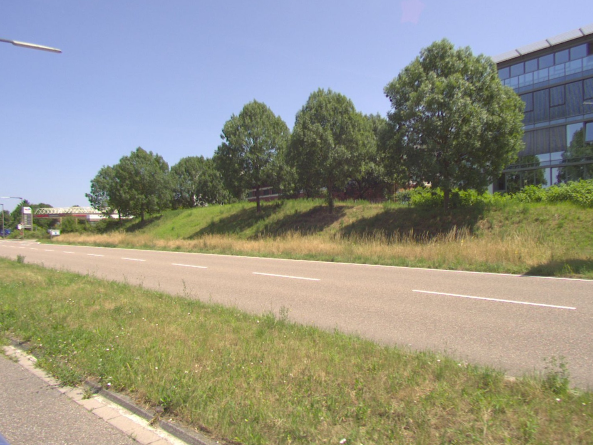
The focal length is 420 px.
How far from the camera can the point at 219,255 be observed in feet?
73.8

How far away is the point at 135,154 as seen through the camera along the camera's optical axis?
60596 millimetres

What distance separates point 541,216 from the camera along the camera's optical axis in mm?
20991

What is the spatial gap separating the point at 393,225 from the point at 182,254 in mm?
13237

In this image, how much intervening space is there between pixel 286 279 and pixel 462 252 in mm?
6365

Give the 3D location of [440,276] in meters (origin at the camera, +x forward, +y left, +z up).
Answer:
(11.30, -3.95, -1.43)

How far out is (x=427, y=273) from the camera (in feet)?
39.3

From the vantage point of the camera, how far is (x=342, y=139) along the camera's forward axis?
29.5 metres

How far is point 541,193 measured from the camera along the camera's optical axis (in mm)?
24836

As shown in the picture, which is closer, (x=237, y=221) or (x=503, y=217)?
(x=503, y=217)

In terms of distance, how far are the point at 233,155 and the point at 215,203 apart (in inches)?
1033

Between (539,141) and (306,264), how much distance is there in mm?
28968

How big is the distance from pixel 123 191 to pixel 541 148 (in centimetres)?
4971

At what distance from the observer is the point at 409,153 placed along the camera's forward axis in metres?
22.5

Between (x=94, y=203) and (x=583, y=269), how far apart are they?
66.5 meters

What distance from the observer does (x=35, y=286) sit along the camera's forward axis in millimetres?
10533

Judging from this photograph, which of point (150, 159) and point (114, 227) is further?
point (114, 227)

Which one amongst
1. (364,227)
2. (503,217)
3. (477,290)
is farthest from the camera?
(364,227)

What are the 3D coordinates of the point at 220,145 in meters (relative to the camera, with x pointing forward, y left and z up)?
(37.48, 6.79, 6.75)

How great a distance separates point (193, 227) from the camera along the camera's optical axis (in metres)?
45.7

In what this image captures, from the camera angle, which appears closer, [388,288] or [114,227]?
[388,288]

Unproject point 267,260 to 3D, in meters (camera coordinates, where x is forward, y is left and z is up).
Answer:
(18.73, 1.31, -1.66)

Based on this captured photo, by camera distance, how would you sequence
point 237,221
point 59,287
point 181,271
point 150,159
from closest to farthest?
point 59,287 < point 181,271 < point 237,221 < point 150,159
